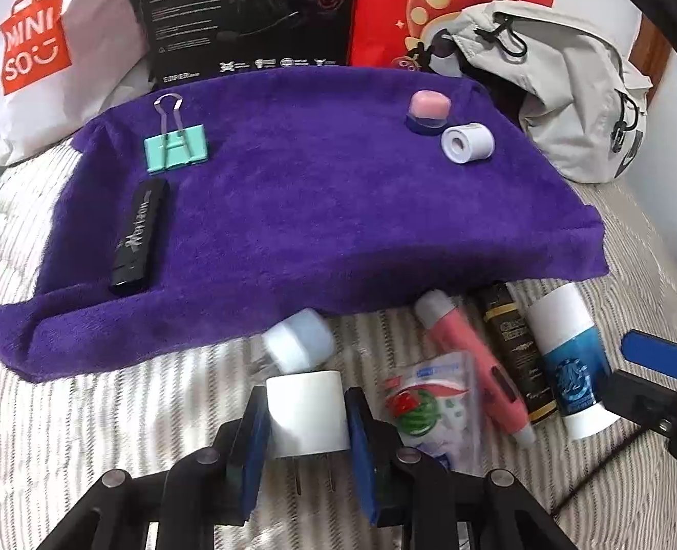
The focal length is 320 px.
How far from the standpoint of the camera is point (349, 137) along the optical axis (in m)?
0.22

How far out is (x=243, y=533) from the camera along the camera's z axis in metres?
0.09

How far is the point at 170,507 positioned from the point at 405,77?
1.074 ft

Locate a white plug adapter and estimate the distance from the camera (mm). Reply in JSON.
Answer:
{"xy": [305, 416], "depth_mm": 95}

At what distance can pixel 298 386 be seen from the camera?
0.334 ft

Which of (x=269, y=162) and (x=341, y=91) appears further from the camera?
(x=341, y=91)

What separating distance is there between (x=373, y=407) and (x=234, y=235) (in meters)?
0.11

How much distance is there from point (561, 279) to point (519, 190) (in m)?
0.08

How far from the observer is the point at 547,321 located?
0.13 m

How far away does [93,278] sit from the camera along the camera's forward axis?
0.406 ft

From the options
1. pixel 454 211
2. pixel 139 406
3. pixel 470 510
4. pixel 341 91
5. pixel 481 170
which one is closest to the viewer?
pixel 470 510

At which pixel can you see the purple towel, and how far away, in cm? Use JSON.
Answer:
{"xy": [311, 216], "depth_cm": 17.1}

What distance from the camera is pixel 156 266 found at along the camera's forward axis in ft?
0.47

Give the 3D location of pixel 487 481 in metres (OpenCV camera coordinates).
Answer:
(0.041, 0.052, 0.063)

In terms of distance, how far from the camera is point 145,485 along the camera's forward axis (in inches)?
2.25

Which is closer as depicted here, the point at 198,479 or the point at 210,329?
the point at 198,479

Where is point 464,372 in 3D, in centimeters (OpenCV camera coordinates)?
(4.3, 3.1, 9.6)

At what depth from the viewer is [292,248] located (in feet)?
0.52

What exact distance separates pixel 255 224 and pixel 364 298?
75mm

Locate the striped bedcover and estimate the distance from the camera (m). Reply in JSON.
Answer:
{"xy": [55, 421], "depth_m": 0.094}
